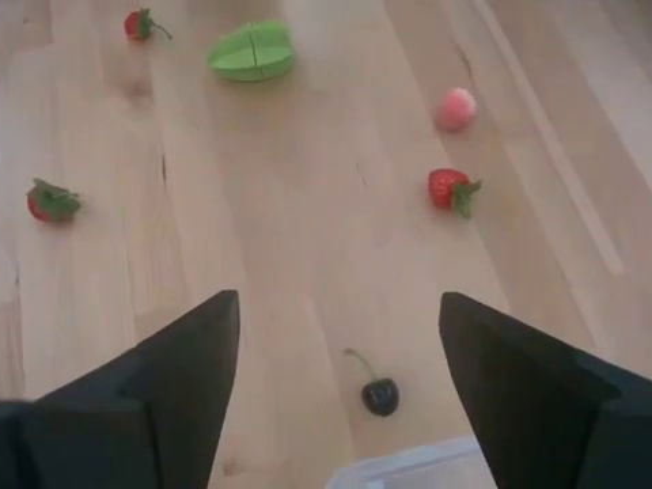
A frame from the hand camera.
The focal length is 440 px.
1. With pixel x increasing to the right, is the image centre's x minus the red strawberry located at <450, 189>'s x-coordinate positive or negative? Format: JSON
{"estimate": "negative"}
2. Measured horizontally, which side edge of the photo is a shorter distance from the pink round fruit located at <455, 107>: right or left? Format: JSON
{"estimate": "right"}
